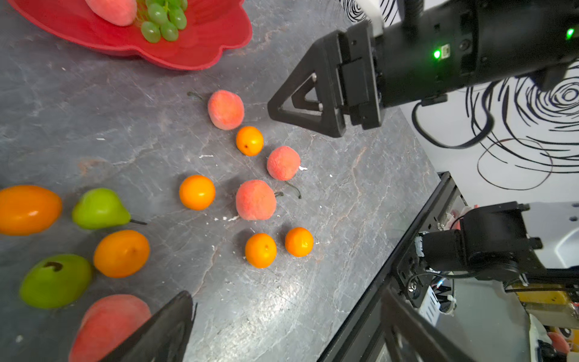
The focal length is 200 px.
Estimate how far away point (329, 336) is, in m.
0.239
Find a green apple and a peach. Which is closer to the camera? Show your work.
Green apple: pixel (57, 281), depth ≈ 12.6 cm
Peach: pixel (256, 202), depth ≈ 20.5 cm
Compare the depths: 12.6 < 20.5
Answer: green apple
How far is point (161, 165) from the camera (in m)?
0.206
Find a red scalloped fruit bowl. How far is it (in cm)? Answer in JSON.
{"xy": [218, 29], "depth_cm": 27.5}
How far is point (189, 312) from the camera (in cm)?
9.2
